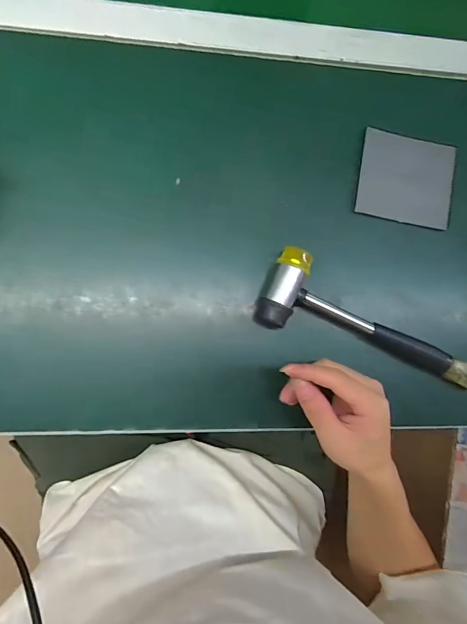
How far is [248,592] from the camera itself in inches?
14.52

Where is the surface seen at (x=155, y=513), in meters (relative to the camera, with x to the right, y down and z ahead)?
(-0.092, 0.238, 0.454)

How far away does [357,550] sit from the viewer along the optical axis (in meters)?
0.44

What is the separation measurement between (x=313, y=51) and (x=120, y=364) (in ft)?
1.36

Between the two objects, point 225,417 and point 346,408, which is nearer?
point 346,408

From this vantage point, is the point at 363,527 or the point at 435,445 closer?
the point at 363,527

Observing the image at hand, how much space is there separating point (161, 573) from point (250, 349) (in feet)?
0.85

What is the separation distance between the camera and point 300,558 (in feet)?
1.50

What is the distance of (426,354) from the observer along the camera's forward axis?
15.44 inches

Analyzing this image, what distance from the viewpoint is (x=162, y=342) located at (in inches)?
18.13

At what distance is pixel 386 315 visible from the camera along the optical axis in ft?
1.34

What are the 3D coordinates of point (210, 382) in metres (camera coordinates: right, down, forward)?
(-0.026, 0.082, 0.442)

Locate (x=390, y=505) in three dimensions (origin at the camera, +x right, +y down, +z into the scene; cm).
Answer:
(15.6, 19.2, 37.4)

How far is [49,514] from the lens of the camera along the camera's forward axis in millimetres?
553

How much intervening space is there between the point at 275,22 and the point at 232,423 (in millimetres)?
447

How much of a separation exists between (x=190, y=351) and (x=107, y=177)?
22.5 cm

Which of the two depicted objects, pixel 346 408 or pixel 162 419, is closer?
pixel 346 408

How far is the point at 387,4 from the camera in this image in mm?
587

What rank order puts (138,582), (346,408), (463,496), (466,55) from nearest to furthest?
(346,408), (138,582), (466,55), (463,496)

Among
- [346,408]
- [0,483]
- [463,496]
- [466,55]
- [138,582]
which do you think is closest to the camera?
[346,408]

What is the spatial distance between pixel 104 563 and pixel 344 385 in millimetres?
294

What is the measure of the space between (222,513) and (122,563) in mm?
137

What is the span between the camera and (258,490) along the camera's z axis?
52.4 cm
